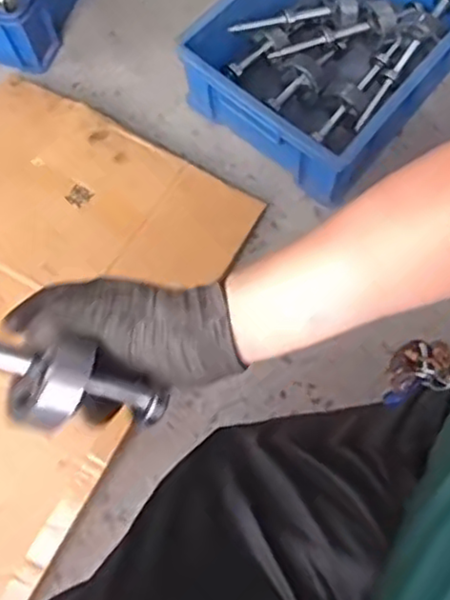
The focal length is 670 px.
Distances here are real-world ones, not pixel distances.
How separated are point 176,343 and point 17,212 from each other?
53.1 cm

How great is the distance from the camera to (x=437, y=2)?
97.3 cm

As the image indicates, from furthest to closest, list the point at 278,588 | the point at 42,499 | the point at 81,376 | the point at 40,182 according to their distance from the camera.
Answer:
the point at 40,182 → the point at 42,499 → the point at 81,376 → the point at 278,588

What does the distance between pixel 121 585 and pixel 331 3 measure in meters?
0.854

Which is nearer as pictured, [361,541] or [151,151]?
[361,541]

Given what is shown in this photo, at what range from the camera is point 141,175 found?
91.6 cm

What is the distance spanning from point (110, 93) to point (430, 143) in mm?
507

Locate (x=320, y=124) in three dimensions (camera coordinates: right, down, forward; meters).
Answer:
(0.149, -0.275, 0.996)

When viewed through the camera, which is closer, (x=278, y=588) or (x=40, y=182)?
(x=278, y=588)

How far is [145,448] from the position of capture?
2.855 feet

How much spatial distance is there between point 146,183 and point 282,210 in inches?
7.71

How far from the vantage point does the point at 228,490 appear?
1.551 ft

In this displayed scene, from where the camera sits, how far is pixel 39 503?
822mm

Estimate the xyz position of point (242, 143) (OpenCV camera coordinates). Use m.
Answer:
(0.027, -0.241, 0.988)

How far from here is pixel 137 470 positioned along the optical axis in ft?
2.854

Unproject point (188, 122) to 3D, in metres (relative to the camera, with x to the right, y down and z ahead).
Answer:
(-0.056, -0.276, 0.998)

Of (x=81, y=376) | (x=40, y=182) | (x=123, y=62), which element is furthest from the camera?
(x=123, y=62)

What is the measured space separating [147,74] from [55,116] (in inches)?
6.75

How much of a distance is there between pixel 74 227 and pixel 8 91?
25.6 centimetres

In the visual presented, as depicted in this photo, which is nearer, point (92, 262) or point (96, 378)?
point (96, 378)

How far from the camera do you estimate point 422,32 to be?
0.918 metres

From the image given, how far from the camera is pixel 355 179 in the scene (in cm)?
101.3

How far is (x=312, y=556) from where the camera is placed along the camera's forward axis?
0.424 metres
